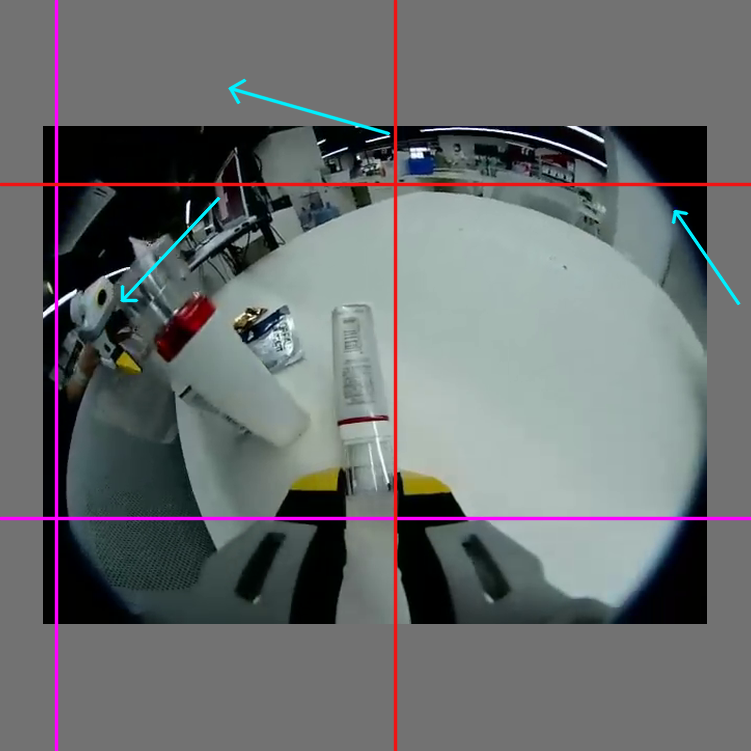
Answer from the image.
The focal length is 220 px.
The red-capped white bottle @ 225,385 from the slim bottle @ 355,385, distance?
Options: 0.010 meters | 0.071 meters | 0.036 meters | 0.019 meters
0.071 meters
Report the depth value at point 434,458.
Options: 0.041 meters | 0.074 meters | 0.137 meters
0.137 meters
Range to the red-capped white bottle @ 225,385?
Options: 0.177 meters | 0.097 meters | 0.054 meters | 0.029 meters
0.097 meters
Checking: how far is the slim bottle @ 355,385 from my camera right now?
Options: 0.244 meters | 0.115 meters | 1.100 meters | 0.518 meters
0.115 meters
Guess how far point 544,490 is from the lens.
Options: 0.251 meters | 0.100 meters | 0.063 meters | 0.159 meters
0.100 meters
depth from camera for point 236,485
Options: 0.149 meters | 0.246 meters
0.149 meters
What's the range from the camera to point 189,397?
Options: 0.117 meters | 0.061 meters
0.117 meters
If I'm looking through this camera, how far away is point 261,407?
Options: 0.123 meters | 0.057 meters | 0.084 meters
0.123 meters
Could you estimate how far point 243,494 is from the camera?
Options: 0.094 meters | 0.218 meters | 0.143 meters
0.143 meters
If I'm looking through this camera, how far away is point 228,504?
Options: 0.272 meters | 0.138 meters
0.138 meters
